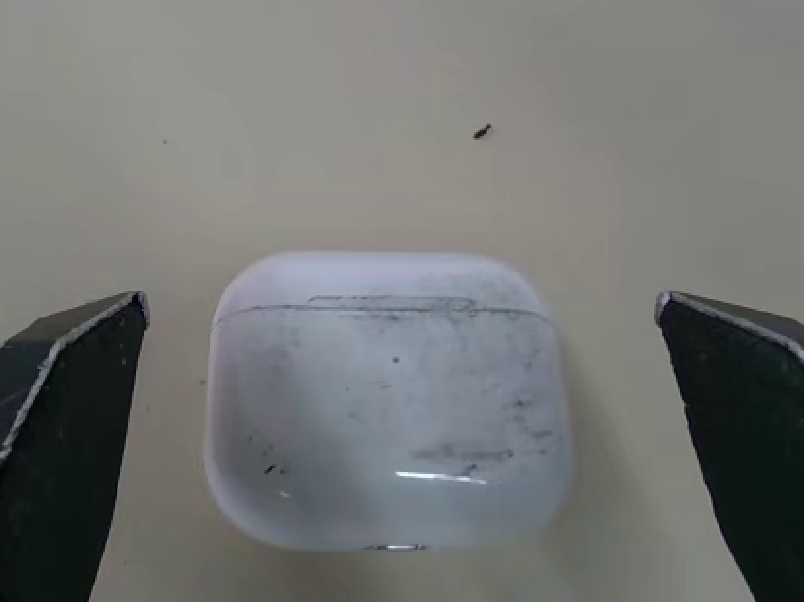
true width of the white earbud case located at (385, 399) (metres) = 0.055
the white earbud case located at (385, 399) camera depth (metres) = 0.115
